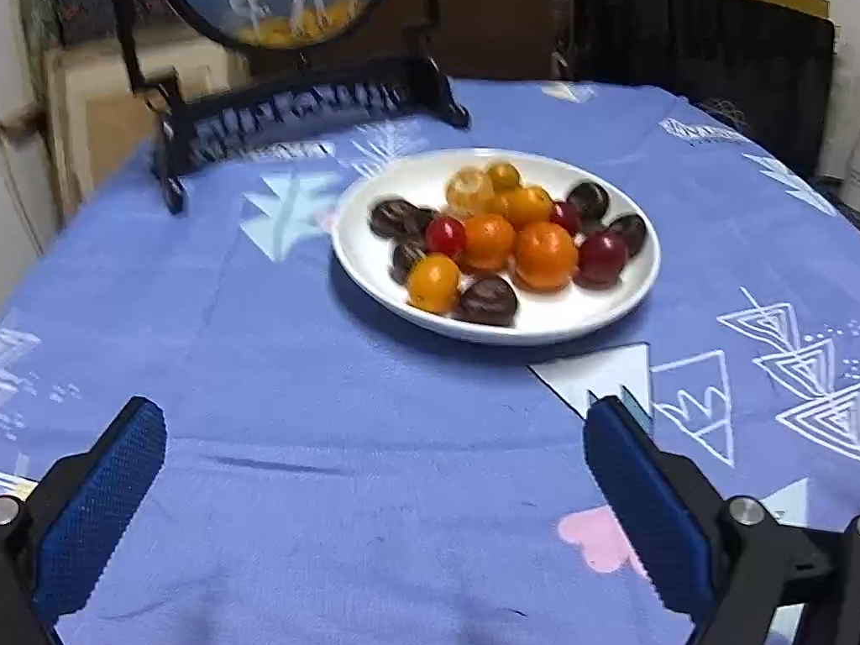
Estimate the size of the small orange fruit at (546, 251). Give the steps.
True size ≈ 4.9 cm
Opposite edges: (546, 222), (546, 291)
Apparent size = 291 - 222 = 69 px
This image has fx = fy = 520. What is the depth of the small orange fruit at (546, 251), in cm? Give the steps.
Distance from the camera = focal length × true size / apparent size = 520 × 4.9 / 69 = 36.9 cm
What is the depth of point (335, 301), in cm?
37.6
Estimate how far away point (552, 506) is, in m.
0.229
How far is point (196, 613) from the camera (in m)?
0.186
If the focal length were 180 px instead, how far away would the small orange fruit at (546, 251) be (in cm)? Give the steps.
Distance from the camera = focal length × true size / apparent size = 180 × 4.9 / 69 = 12.8 cm
